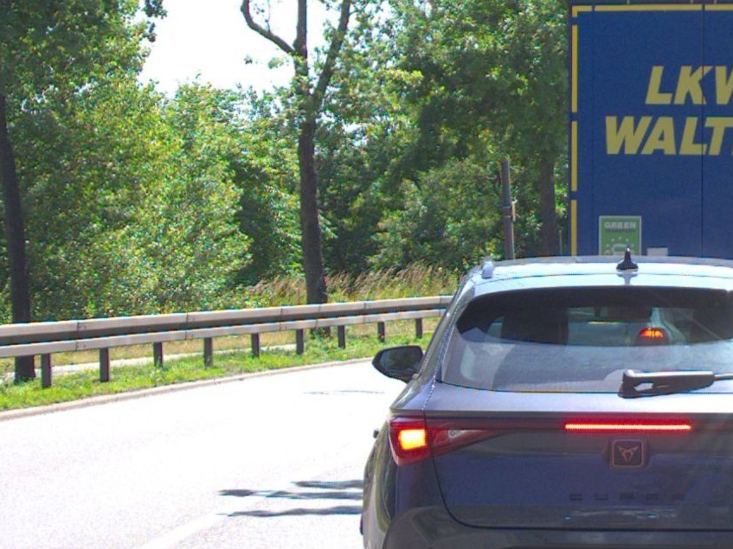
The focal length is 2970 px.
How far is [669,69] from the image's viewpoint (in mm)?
27716

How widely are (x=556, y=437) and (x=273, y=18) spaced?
34.4 metres

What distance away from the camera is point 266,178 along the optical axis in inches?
2442

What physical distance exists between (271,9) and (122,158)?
371cm

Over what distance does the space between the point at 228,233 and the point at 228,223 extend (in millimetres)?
1578

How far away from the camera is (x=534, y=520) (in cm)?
878

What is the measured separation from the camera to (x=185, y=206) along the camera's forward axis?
1984 inches

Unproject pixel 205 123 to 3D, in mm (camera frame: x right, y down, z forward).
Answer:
(-2901, -2710, 53693)

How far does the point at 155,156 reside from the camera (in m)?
45.4

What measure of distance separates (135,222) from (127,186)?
1845mm

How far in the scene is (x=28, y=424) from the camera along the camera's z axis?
2526 centimetres

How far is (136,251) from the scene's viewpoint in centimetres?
4836

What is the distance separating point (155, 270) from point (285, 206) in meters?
16.5

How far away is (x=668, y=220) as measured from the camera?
27767mm

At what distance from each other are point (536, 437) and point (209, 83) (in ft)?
147

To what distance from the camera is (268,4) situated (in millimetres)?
42679

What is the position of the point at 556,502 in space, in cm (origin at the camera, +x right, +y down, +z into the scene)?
(57, 68, 883)

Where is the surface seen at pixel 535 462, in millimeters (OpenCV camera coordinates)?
(507, 560, 8890)
